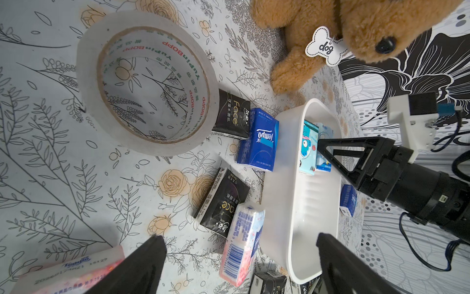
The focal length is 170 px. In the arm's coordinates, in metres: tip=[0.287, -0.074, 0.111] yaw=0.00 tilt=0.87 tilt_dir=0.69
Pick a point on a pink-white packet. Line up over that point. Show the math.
Pink-white packet: pixel (242, 242)
Where the gripper would land: (170, 203)
Offset right in the picture ≈ 0.060 m
Offset up in the picture ≈ -0.041 m
Picture right, in the arm's axes = (cos(yaw), sin(yaw)) = (cos(0.00), sin(0.00)) = (1.000, 0.000)
Picture up, in the arm's axes = (-sin(yaw), cos(yaw)) = (0.000, 1.000)
Move = offset right × picture right + offset up × picture up = 0.060 × (1.000, 0.000) + (-0.041) × (0.000, 1.000) = (0.060, -0.041) m
New position = tip + move = (0.287, -0.074) + (0.060, -0.041) = (0.347, -0.115) m
Distance to move = √(0.060² + (-0.041)²) = 0.073 m
Already lined up (within 0.02 m)? 0.073 ≥ 0.02, so no
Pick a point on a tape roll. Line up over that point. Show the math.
Tape roll: pixel (146, 75)
Where the gripper would land: (170, 203)
Offset right in the picture ≈ -0.026 m
Offset up in the picture ≈ 0.119 m
Picture right, in the arm's axes = (cos(yaw), sin(yaw)) = (cos(0.00), sin(0.00)) = (1.000, 0.000)
Picture up, in the arm's axes = (-sin(yaw), cos(yaw)) = (0.000, 1.000)
Move = offset right × picture right + offset up × picture up = -0.026 × (1.000, 0.000) + 0.119 × (0.000, 1.000) = (-0.026, 0.119) m
New position = tip + move = (0.287, -0.074) + (-0.026, 0.119) = (0.261, 0.045) m
Distance to move = √((-0.026)² + 0.119²) = 0.122 m
Already lined up (within 0.02 m)? 0.122 ≥ 0.02, so no
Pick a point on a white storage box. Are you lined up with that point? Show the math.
White storage box: pixel (301, 198)
Where the gripper would land: (170, 203)
Offset right in the picture ≈ 0.265 m
Offset up in the picture ≈ -0.038 m, after correcting for the viewing angle (in raw pixels, the point is above the landing spot)
Picture right, in the arm's axes = (cos(yaw), sin(yaw)) = (cos(0.00), sin(0.00)) = (1.000, 0.000)
Picture up, in the arm's axes = (-sin(yaw), cos(yaw)) = (0.000, 1.000)
Move = offset right × picture right + offset up × picture up = 0.265 × (1.000, 0.000) + (-0.038) × (0.000, 1.000) = (0.265, -0.038) m
New position = tip + move = (0.287, -0.074) + (0.265, -0.038) = (0.552, -0.112) m
Distance to move = √(0.265² + (-0.038)²) = 0.268 m
Lined up (within 0.02 m)? 0.268 ≥ 0.02, so no
